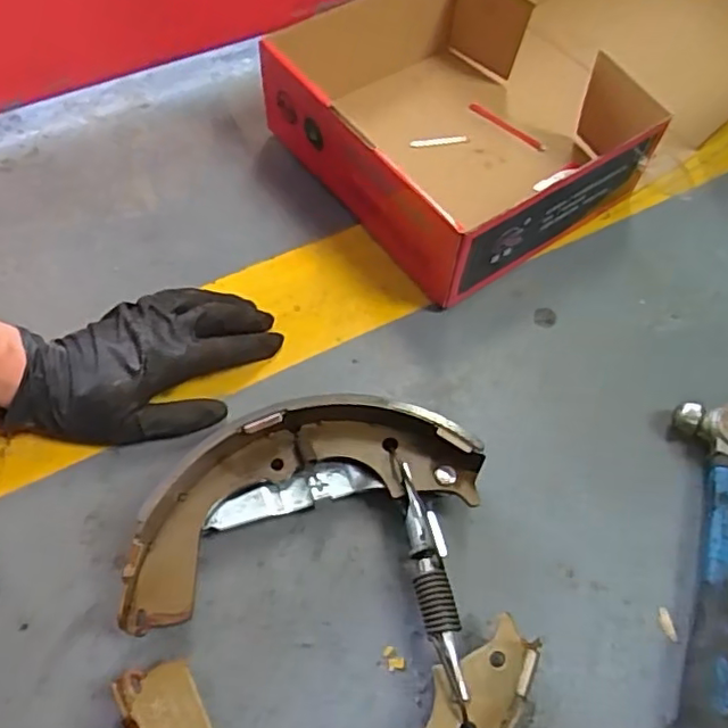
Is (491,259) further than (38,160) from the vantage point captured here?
No

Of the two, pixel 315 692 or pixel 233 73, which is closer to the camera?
pixel 315 692

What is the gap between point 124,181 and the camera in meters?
0.621

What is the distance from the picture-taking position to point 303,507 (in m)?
0.448

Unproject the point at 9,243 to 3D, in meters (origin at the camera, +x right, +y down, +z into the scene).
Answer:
(-0.300, -0.101, 0.575)

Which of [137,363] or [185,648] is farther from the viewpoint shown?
[137,363]

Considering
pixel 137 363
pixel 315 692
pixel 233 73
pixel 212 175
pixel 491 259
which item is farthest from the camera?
pixel 233 73

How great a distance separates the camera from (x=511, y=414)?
0.505 metres

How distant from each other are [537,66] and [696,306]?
308 mm

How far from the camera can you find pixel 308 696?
15.90 inches

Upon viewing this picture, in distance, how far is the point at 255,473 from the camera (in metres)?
0.444

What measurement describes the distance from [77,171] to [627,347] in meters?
0.508

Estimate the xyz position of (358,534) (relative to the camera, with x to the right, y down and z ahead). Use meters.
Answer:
(-0.003, 0.116, 0.457)

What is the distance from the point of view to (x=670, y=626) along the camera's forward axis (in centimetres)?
42.5

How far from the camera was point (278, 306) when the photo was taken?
1.804 feet

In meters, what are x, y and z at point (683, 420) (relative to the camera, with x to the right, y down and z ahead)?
(0.230, 0.041, 0.483)

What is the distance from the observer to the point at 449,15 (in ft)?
2.180

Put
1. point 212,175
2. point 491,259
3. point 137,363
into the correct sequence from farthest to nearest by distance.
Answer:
1. point 212,175
2. point 491,259
3. point 137,363

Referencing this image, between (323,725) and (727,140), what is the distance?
621 millimetres

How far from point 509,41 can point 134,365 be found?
1.554 ft

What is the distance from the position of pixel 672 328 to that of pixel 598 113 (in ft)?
0.670

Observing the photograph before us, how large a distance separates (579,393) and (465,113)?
1.046 ft

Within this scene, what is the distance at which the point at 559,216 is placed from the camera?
1.792 ft
